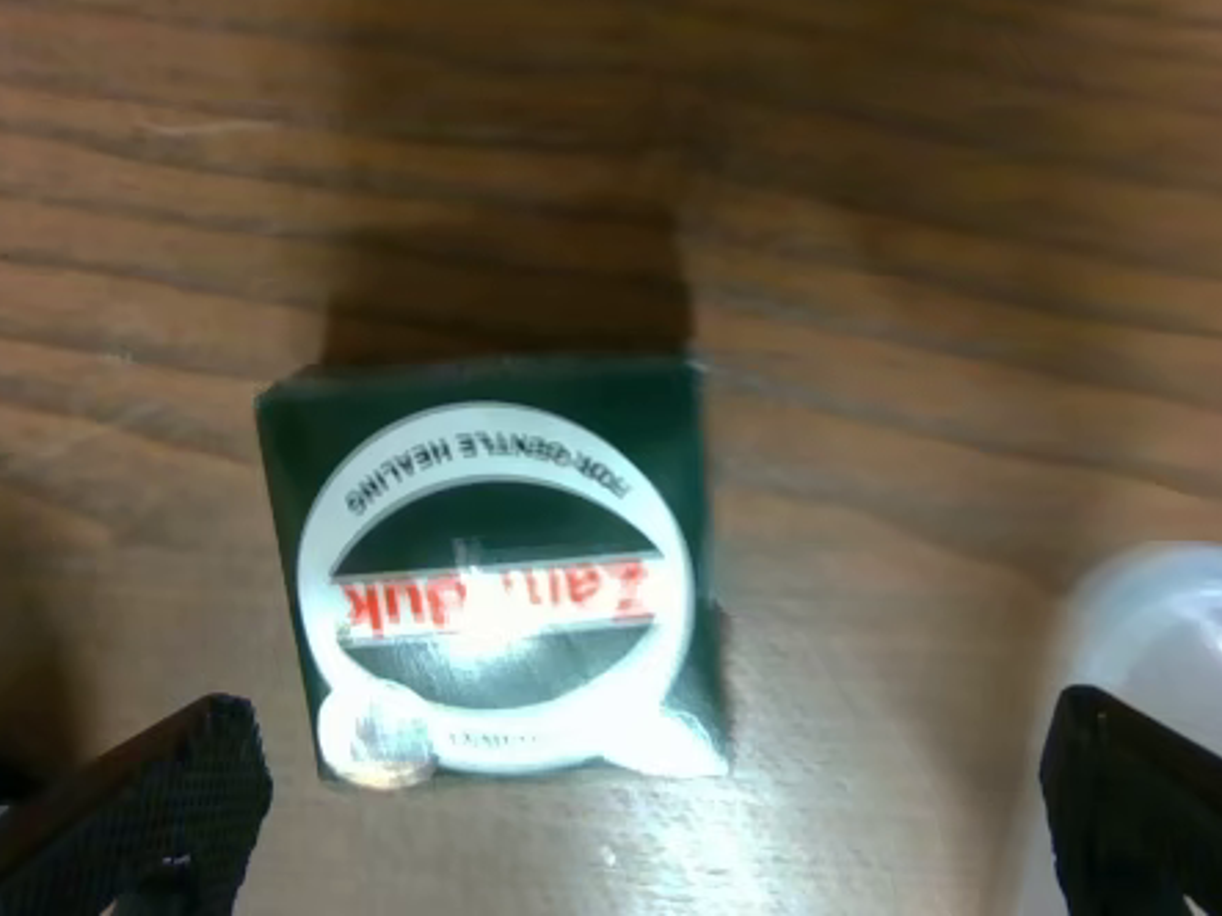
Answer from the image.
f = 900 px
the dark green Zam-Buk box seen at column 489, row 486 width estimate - 6 cm.
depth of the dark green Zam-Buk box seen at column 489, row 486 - 12 cm.
